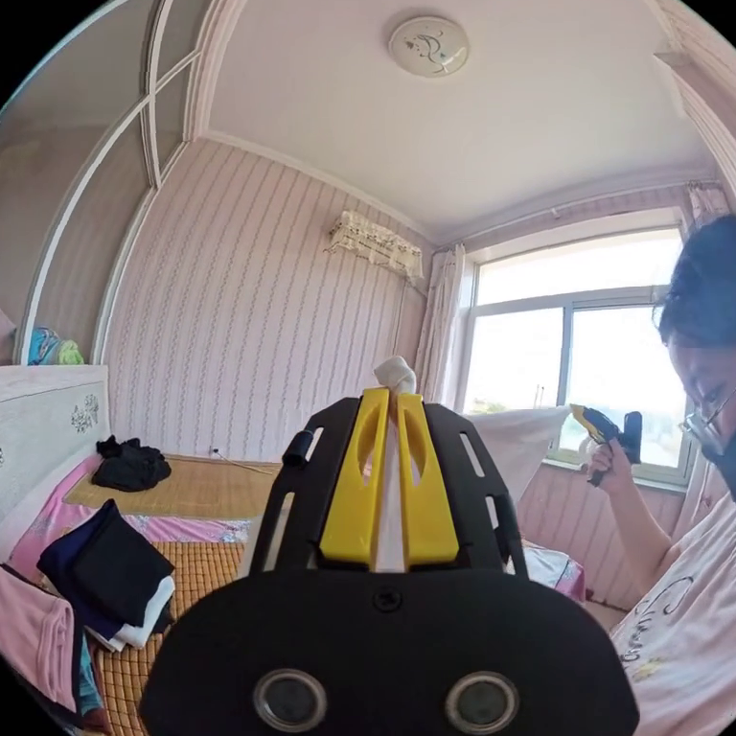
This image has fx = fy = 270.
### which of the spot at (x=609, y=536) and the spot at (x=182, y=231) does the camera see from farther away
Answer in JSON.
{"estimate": "spot at (x=182, y=231)"}

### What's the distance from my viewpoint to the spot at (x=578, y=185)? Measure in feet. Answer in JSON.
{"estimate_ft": 4.9}

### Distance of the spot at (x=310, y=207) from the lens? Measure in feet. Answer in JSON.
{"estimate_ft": 7.3}

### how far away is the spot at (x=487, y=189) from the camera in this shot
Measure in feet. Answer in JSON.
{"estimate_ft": 6.5}

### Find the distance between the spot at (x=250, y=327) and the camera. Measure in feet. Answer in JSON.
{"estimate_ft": 6.6}

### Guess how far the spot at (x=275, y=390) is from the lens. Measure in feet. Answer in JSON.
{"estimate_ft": 6.9}

